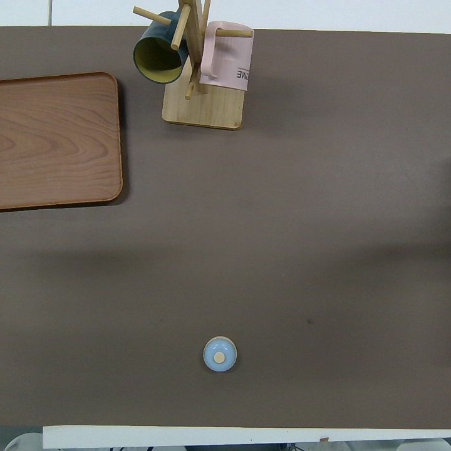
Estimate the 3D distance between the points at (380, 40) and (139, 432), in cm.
91.7
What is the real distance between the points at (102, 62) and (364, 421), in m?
0.882
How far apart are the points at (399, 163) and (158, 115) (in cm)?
49.9
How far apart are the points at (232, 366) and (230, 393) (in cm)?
5.0
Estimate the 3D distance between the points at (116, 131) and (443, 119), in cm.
66.4
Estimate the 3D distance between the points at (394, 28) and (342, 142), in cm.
26.2
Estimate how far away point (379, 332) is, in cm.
83.9
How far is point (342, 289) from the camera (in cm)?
84.2
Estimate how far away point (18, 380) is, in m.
0.815
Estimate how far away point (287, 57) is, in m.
0.885
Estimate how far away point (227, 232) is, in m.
0.851
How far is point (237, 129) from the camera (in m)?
0.874
